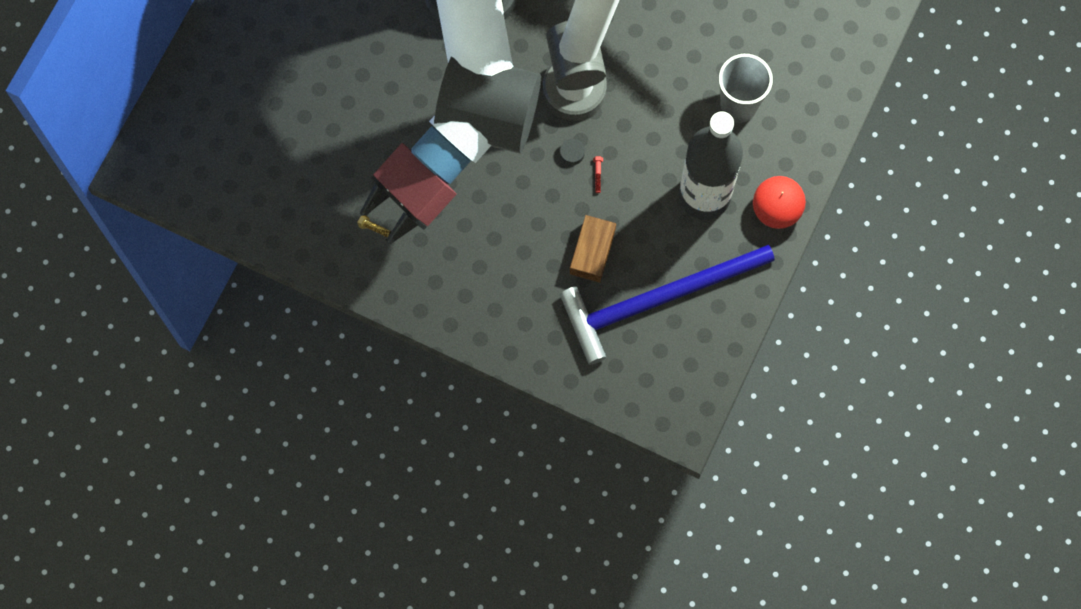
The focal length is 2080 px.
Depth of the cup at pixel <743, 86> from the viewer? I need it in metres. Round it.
3.0 m
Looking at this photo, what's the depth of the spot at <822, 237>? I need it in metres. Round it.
4.0 m
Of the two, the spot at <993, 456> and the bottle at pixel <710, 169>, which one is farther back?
The spot at <993, 456>
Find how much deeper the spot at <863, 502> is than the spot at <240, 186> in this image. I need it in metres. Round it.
0.8 m
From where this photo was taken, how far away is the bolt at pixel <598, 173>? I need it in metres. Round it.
3.0 m
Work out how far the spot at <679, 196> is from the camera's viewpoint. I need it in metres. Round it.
3.0 m
